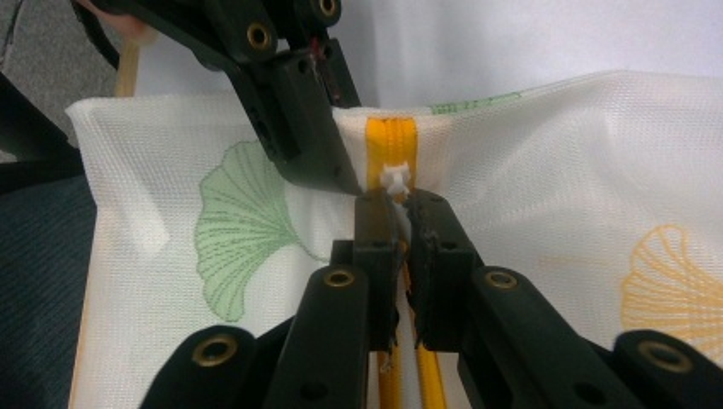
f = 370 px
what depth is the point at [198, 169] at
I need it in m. Its depth is about 0.121 m.
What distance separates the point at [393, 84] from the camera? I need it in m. 0.138 m, roughly.
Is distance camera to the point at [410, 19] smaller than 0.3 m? Yes.
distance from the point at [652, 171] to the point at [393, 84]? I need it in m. Roughly 0.095 m in a straight line.
